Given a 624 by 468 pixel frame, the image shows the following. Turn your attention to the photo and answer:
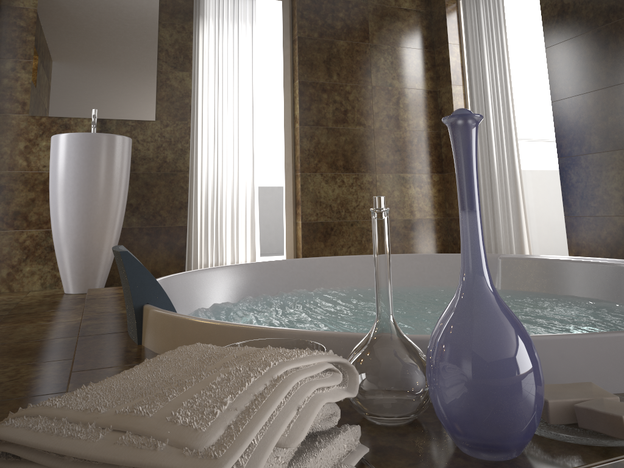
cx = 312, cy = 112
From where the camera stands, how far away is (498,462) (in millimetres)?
591

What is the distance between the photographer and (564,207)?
127 inches

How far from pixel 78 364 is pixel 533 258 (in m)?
1.79

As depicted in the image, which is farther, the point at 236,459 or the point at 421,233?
the point at 421,233

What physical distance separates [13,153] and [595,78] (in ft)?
11.6

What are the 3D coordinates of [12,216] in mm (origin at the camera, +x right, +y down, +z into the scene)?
(-1817, 626, 3195)

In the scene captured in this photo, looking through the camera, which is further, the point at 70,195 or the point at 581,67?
the point at 581,67

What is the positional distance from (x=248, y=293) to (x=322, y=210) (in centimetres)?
183

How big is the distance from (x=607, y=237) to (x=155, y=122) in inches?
113

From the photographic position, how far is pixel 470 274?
2.13 feet

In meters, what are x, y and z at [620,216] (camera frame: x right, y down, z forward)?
(1.68, 0.56, 2.87)

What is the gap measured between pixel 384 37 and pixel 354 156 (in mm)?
1063

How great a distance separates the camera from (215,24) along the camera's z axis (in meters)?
3.86

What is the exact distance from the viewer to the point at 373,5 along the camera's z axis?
444 centimetres

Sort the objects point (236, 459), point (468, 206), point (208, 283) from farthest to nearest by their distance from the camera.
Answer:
point (208, 283)
point (468, 206)
point (236, 459)

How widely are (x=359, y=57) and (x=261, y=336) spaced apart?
3512mm

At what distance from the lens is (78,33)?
3.53 metres

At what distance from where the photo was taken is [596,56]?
306cm

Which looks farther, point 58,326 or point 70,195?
point 70,195

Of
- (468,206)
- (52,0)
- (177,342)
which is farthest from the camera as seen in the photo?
(52,0)

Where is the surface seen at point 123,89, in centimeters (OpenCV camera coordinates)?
(-128, -16, 356)

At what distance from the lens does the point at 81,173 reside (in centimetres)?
298

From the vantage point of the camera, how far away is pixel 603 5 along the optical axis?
3028 mm
